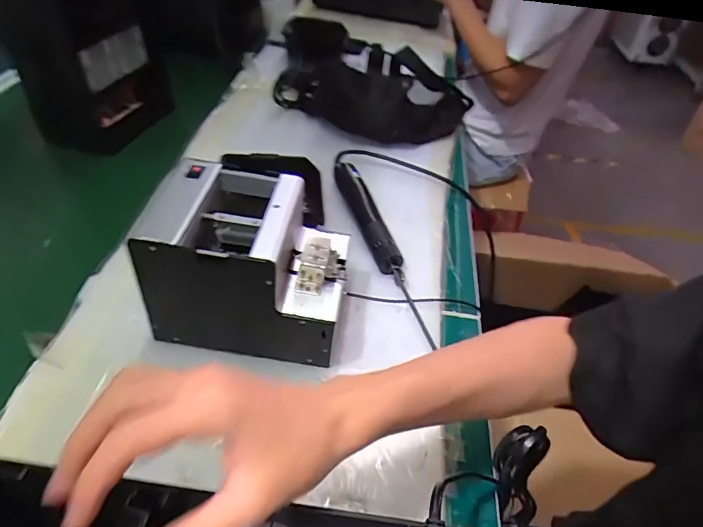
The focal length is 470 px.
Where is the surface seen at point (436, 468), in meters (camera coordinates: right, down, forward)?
(0.075, 0.182, 0.416)

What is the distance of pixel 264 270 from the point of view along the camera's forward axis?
38.7cm

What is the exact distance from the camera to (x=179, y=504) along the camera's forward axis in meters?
0.259

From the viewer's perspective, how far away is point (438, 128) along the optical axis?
872 mm

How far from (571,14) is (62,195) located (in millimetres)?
1079

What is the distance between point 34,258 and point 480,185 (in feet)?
3.495

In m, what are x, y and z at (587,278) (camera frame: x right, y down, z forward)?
(0.570, 0.035, 1.131)

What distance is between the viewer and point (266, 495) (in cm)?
21.9

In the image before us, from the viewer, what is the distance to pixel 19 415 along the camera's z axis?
0.413 m

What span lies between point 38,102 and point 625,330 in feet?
2.695

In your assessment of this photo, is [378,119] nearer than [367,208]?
No

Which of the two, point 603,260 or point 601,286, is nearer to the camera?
point 601,286

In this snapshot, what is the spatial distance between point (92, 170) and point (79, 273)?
214 mm

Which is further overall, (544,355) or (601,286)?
(601,286)

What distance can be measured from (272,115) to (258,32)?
0.312 m

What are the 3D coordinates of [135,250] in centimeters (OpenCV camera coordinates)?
(-17.7, -1.1, 38.6)

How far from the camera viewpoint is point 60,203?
83.2 cm

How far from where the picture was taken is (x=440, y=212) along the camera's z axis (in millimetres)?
740

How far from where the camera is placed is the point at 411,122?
0.841m

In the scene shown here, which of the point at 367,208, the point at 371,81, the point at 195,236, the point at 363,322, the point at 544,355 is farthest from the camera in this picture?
the point at 371,81

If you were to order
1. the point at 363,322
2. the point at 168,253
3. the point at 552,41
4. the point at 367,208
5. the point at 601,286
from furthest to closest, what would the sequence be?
the point at 601,286, the point at 552,41, the point at 367,208, the point at 363,322, the point at 168,253

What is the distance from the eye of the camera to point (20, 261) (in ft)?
2.790

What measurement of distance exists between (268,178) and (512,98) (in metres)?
0.864
